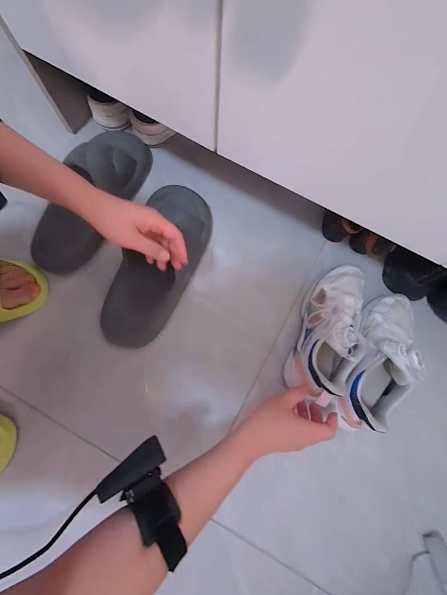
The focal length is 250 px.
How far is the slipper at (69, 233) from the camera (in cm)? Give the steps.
Edges: (130, 133), (39, 267)
Physical span across the view ≈ 30.8 cm
Apparent span = √((130 - 39)² + (267 - 133)²) = 162 px
Distance = focal length × physical span / apparent span = 250 × 30.8 / 162 = 47.5 cm
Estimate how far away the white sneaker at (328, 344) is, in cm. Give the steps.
Edges: (353, 265), (310, 401)
Physical span across the view ≈ 23.3 cm
Apparent span = √((353 - 310)² + (401 - 265)²) = 143 px
Distance = focal length × physical span / apparent span = 250 × 23.3 / 143 = 40.7 cm
